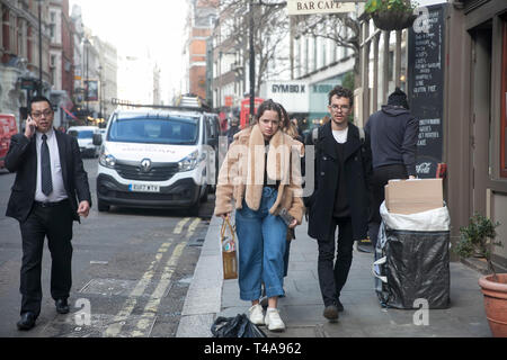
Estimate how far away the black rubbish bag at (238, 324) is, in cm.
481.6
